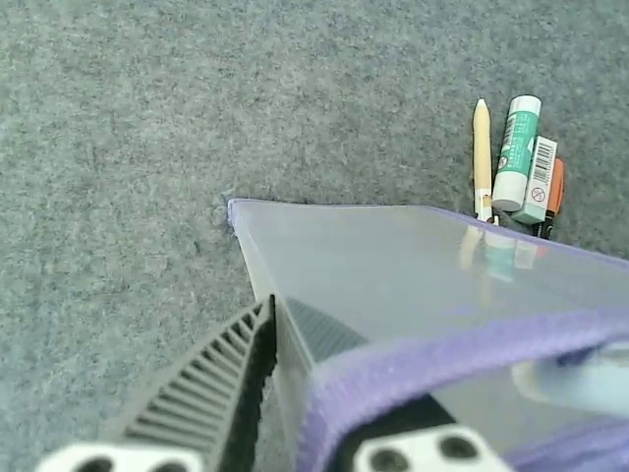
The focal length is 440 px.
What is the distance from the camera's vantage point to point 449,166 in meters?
0.308

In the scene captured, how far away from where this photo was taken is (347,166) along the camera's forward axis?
11.54 inches

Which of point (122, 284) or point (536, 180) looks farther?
point (536, 180)

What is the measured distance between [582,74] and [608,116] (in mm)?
39

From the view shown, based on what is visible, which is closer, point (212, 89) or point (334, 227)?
point (334, 227)

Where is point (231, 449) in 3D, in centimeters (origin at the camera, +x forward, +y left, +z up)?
(8.1, 1.5, -3.9)

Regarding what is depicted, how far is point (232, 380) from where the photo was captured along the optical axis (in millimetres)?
97

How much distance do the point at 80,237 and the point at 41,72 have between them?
0.341 feet

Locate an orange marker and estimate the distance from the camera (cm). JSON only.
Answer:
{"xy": [555, 188], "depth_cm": 30.7}

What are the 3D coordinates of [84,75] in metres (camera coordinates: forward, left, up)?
(0.270, 0.139, 0.098)

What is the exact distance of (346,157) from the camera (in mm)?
294

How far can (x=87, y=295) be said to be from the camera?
248 millimetres

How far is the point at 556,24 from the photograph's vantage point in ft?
1.147

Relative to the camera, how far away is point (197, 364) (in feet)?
0.335

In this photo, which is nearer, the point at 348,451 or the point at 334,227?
the point at 348,451

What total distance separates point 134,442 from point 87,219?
20.6 centimetres

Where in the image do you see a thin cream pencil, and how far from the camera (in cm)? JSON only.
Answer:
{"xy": [481, 147], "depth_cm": 30.7}

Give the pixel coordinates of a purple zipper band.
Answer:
(432, 362)

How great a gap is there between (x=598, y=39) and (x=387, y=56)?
183mm

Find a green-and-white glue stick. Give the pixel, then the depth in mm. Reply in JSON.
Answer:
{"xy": [516, 147], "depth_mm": 301}

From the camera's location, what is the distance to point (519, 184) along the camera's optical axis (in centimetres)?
29.5
